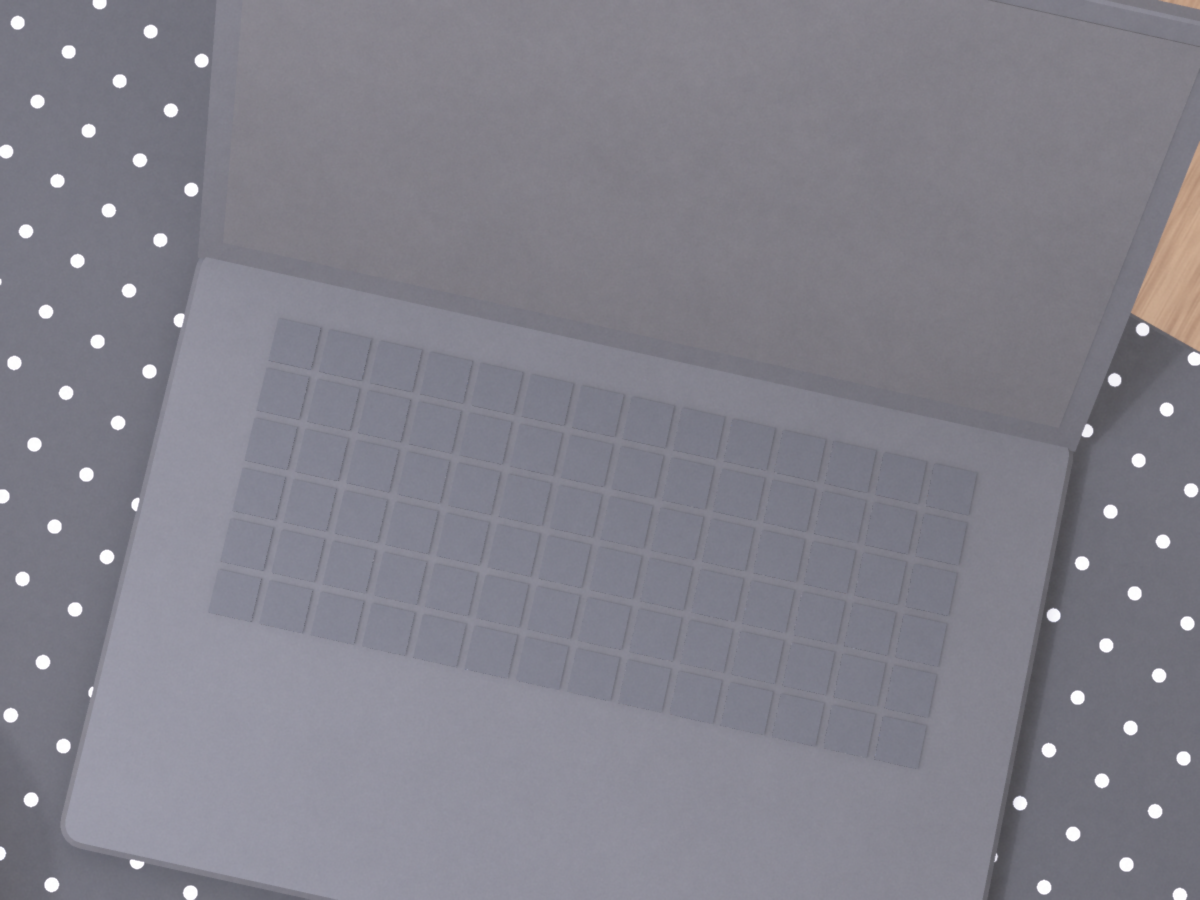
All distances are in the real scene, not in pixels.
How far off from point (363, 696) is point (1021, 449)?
0.846 ft

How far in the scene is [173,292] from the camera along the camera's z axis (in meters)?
1.141

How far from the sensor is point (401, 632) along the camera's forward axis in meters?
1.112

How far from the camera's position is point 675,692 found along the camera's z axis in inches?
43.80

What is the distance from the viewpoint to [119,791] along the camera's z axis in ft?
3.610

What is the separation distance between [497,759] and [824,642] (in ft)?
0.414

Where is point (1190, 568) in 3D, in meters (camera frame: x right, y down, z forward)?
(0.219, 0.044, 1.140)

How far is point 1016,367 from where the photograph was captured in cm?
110.6

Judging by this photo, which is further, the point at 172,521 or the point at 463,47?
the point at 172,521

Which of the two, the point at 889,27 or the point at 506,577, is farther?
the point at 506,577

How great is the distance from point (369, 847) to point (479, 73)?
279mm

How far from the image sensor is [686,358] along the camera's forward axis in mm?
1130

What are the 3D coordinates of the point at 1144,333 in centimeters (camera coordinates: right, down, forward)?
(20.4, -4.4, 115.3)

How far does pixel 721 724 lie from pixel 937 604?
0.297 ft

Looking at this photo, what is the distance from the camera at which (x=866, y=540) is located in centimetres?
112.4

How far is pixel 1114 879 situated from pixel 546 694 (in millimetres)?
218

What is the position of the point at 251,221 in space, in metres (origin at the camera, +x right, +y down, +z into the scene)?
(-0.126, -0.083, 1.114)

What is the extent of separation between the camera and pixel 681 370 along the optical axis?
113.2cm

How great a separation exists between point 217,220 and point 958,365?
0.274 m

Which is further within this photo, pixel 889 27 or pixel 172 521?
pixel 172 521

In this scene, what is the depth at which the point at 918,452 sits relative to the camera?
1.130 m
